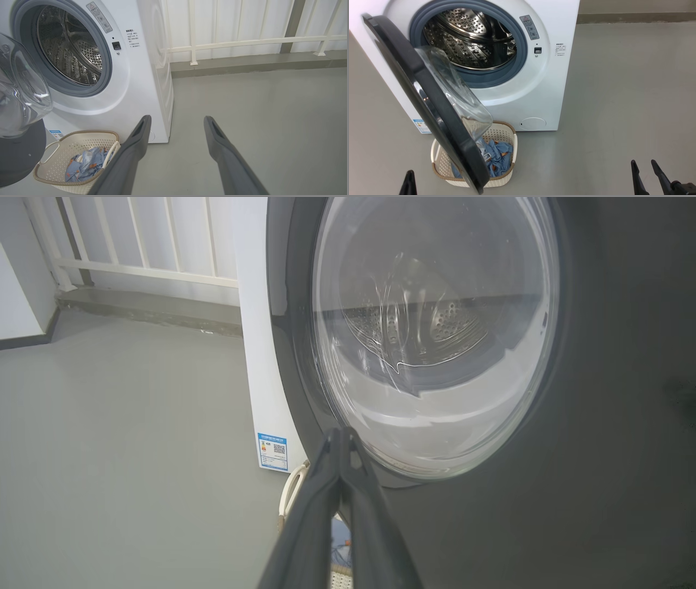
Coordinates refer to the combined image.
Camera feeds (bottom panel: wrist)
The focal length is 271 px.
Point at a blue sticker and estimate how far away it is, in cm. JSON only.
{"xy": [271, 450], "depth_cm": 60.4}
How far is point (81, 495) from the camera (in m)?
0.56
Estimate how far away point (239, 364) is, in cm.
106.1
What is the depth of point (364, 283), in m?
0.42
